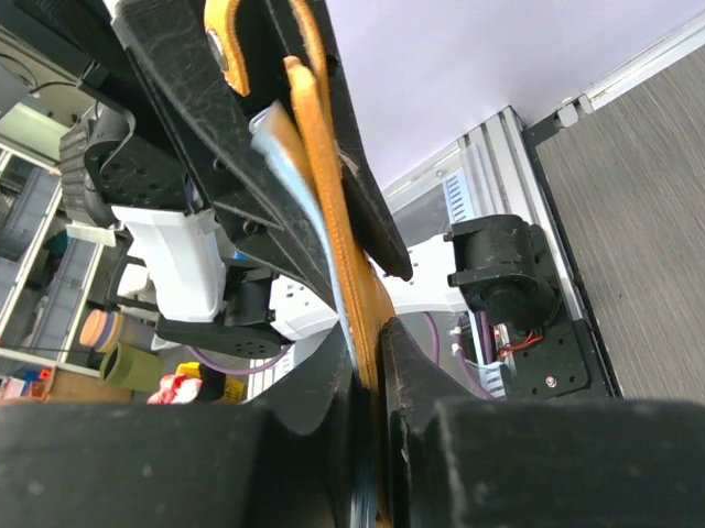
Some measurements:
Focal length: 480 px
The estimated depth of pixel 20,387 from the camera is 308.9 centimeters.
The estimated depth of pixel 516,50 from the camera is 60.0 centimeters.
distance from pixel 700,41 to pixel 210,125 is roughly 58.9 centimeters
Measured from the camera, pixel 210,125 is 16.1 centimeters away.
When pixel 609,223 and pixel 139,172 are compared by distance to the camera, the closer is pixel 139,172.
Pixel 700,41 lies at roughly 50.5 centimeters from the camera.
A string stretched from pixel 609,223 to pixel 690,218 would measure 7.4 centimeters.
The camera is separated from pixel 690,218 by 43.0 centimeters.
